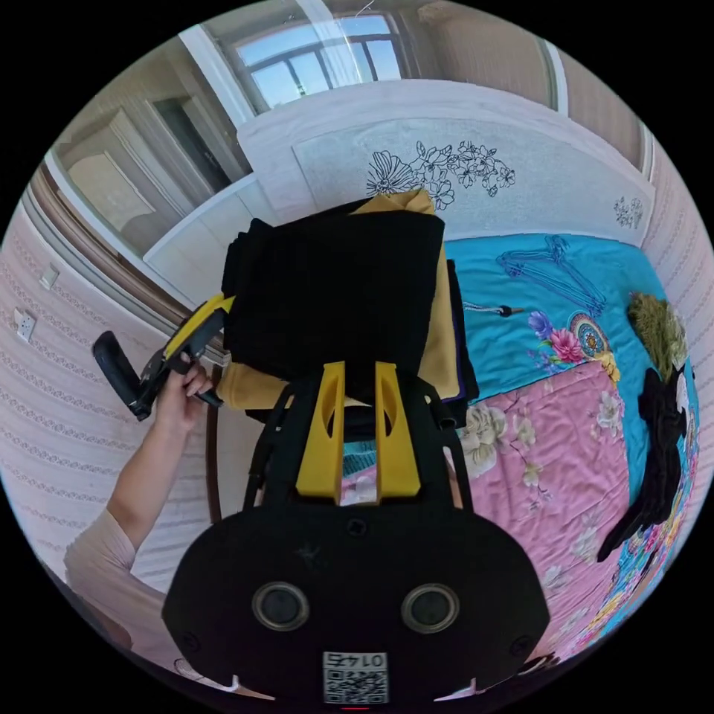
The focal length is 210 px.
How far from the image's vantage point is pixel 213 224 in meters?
0.519

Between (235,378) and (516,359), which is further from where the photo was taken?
(516,359)

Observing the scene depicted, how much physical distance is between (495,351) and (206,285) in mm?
1167

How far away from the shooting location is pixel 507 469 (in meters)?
0.351

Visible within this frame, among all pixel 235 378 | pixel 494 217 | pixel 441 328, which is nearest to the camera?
pixel 441 328

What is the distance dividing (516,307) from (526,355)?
0.148 m

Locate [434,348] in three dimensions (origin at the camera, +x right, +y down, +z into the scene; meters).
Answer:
(0.068, -0.015, 0.184)

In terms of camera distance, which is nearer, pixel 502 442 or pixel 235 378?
pixel 235 378

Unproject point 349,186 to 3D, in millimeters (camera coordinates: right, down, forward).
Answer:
(-28, -445, 410)

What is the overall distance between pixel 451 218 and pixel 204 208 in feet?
2.552

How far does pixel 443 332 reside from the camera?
0.600ft

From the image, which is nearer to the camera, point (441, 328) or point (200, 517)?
point (441, 328)

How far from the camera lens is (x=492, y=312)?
49.6 cm

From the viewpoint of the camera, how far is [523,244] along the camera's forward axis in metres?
0.531

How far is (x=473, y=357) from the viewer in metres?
0.466

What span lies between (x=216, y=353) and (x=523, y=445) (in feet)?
5.921

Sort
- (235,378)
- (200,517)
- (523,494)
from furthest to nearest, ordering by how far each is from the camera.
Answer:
1. (200,517)
2. (523,494)
3. (235,378)

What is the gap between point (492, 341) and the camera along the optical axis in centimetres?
47.0

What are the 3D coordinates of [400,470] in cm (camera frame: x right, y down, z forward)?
(1.3, 3.5, 6.4)

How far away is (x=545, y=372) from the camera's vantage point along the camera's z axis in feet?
1.334

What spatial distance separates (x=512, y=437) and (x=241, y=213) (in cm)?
98.0

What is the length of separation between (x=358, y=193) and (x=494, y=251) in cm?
46.9

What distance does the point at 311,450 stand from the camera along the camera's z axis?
0.231 feet
